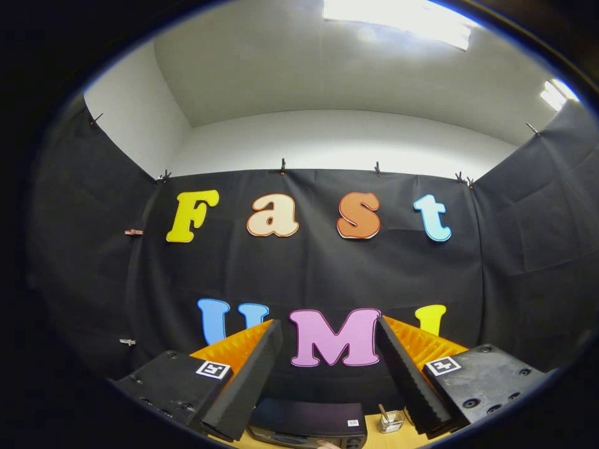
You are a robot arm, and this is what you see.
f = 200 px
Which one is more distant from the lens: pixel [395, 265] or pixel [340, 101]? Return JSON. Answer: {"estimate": "pixel [340, 101]"}
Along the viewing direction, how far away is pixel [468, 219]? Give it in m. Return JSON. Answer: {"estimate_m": 0.852}
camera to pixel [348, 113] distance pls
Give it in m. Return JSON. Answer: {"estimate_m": 2.049}
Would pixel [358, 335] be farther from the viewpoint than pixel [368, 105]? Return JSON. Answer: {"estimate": false}
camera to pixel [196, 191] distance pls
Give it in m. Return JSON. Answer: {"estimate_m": 1.045}
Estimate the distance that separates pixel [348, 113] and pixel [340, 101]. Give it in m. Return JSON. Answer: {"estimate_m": 0.189}
